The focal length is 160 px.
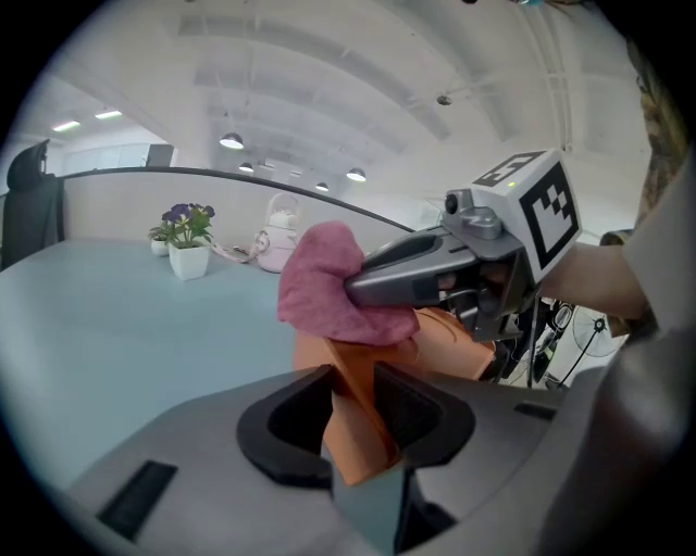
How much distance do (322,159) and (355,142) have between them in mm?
1403

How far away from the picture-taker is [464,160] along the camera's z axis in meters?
2.475

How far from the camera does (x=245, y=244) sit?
20.31 inches

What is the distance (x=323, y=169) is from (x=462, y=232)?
6.504 m

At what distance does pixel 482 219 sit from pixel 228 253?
1.946ft

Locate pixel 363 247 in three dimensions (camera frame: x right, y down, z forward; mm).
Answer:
(69, -149, 755)

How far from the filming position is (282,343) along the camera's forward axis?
0.671ft

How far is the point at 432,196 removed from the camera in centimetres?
321.1

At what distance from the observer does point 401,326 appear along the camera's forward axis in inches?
5.48

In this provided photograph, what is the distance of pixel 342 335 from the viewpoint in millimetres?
120

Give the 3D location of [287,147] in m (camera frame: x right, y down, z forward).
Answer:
(-1.949, -4.195, 4.176)

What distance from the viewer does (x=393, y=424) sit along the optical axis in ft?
0.231

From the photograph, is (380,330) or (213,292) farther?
(213,292)

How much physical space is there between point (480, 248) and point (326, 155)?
19.474 ft

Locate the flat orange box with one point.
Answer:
[360, 445]

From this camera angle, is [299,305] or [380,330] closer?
[299,305]

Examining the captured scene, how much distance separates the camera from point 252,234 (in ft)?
1.694

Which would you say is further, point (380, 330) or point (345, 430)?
point (380, 330)
